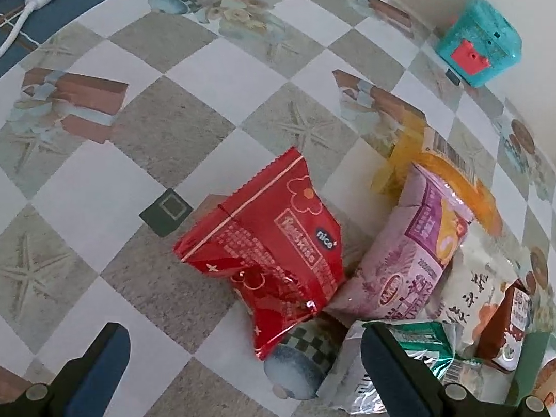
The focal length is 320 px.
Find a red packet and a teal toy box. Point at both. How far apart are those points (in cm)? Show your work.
Red packet: at (270, 255), depth: about 12.7 cm
Teal toy box: at (479, 41), depth: about 21.1 cm
Gap in the image plane: about 31.8 cm
Depth gap = 21.1 - 12.7 = 8.4 cm
Distance = sqrt(gap in the image plane^2 + depth gap^2) = sqrt(31.8^2 + 8.4^2) = 32.9 cm
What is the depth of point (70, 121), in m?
0.173
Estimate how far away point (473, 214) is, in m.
0.169
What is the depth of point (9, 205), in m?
0.154
